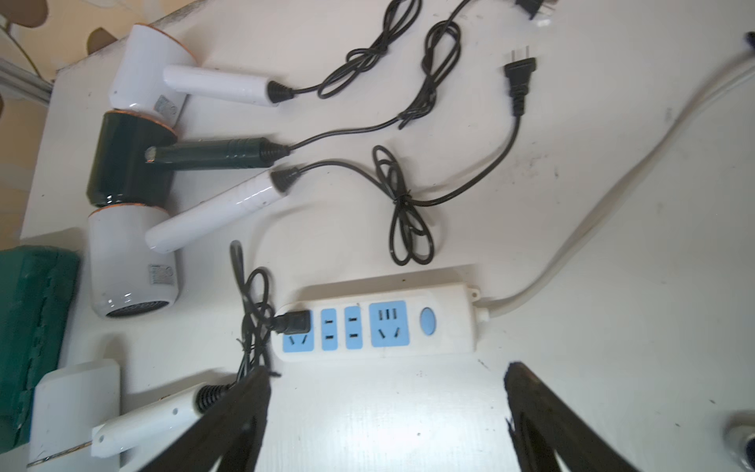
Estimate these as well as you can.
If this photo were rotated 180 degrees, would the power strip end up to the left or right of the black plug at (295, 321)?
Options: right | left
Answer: left
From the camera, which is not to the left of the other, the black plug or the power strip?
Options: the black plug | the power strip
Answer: the power strip
